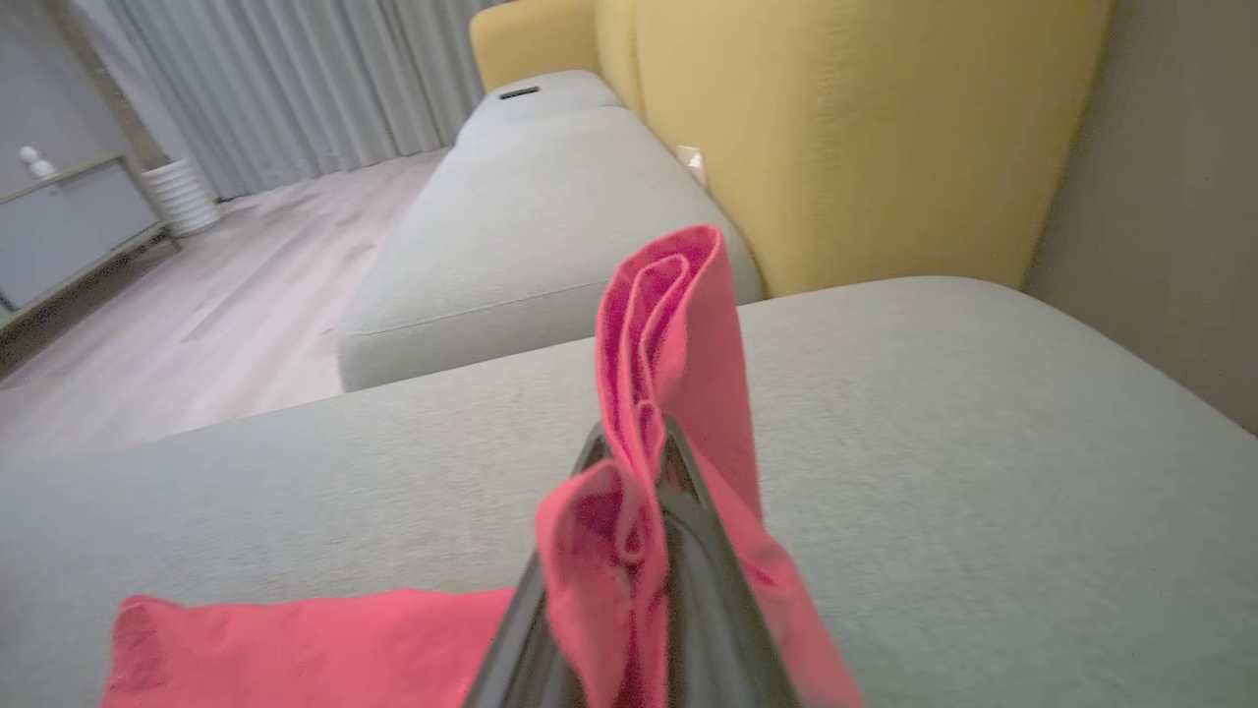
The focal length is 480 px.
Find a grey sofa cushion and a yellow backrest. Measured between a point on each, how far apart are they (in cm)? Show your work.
Grey sofa cushion: at (547, 200), depth ≈ 74.4 cm
Yellow backrest: at (876, 114), depth ≈ 44.6 cm
Offset in the image plane ≈ 35.9 cm
Depth offset = 74.4 − 44.6 = 29.8 cm
Total distance = √(offset in the image plane² + depth offset²) = √(35.9² + 29.8²) = 46.7 cm
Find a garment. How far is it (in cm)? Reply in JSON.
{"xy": [381, 650], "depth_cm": 19.5}
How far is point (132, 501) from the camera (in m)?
0.34
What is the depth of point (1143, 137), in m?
0.43
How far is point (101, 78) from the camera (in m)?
2.31
